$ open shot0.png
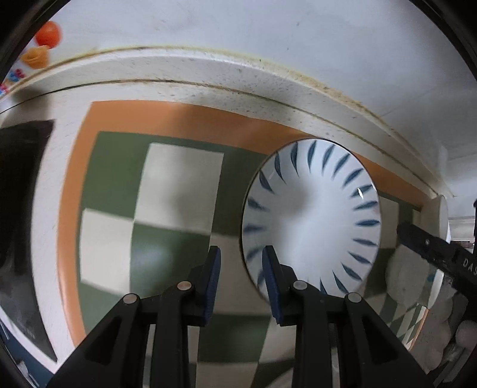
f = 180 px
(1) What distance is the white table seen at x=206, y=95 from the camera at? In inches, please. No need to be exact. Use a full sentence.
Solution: Looking through the camera, the white table seen at x=206, y=95 is about 7 inches away.
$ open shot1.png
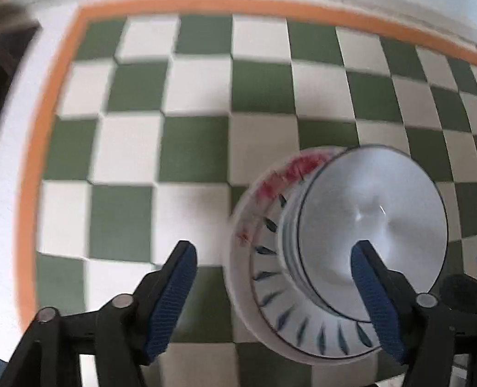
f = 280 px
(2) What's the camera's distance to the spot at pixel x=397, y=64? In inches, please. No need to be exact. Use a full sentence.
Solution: The distance between the lens and the spot at pixel x=397, y=64 is 13 inches.
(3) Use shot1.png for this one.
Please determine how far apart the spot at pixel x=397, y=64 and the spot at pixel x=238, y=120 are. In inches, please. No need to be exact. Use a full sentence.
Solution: Going straight from the spot at pixel x=397, y=64 to the spot at pixel x=238, y=120 covers 10 inches.
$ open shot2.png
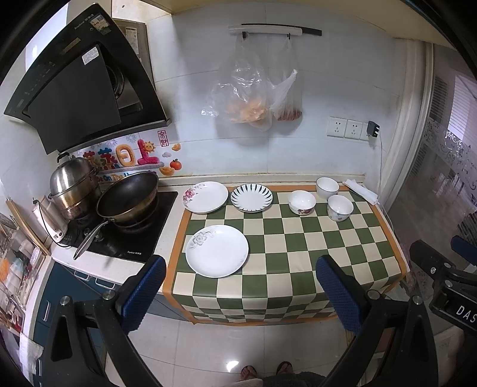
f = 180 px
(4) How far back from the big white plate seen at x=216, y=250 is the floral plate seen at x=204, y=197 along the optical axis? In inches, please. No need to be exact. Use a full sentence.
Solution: Behind the big white plate seen at x=216, y=250, at a greater camera distance, sits the floral plate seen at x=204, y=197, by 8 inches.
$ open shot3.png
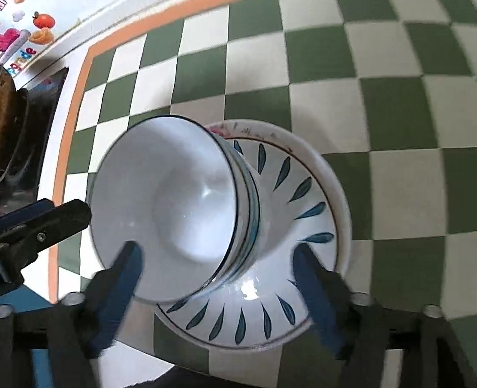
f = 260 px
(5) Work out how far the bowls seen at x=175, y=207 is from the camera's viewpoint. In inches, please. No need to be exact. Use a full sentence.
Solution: Measured from the camera, the bowls seen at x=175, y=207 are 7 inches away.
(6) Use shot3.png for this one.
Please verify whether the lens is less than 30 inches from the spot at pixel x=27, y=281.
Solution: Yes
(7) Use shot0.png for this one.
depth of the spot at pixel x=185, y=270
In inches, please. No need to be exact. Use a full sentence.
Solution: The camera is separated from the spot at pixel x=185, y=270 by 6 inches.
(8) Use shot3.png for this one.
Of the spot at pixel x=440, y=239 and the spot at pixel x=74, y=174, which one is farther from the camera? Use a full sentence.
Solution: Ranking the spot at pixel x=74, y=174 and the spot at pixel x=440, y=239 by depth, the farther comes out as the spot at pixel x=74, y=174.
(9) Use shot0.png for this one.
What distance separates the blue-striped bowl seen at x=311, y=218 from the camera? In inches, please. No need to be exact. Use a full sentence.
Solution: Along the camera's viewing axis, the blue-striped bowl seen at x=311, y=218 is 7 inches out.
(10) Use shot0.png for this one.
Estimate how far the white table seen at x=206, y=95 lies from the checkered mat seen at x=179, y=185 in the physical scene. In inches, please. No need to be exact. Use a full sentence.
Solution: The 3D distance between the checkered mat seen at x=179, y=185 and the white table seen at x=206, y=95 comes to 4 inches.
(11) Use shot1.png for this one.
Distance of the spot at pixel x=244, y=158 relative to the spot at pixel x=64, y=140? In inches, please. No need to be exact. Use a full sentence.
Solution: As the crow flies, the spot at pixel x=64, y=140 to the spot at pixel x=244, y=158 is 8 inches.
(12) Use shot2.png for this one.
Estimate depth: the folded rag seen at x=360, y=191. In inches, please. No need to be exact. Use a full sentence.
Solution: The camera's distance to the folded rag seen at x=360, y=191 comes out to 30 inches.
